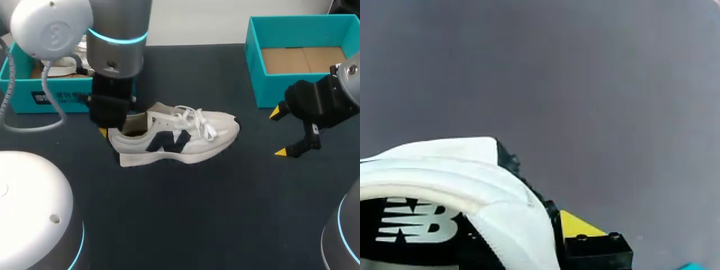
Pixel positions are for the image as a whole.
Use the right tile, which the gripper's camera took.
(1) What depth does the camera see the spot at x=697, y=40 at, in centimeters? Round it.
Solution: 41 centimeters.
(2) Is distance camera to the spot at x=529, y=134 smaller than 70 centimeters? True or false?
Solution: True.
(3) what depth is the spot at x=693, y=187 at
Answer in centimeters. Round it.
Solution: 39 centimeters.
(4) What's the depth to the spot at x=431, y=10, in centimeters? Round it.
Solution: 31 centimeters.
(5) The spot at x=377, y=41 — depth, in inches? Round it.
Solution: 11 inches.
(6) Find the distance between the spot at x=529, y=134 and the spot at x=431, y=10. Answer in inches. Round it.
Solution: 10 inches.
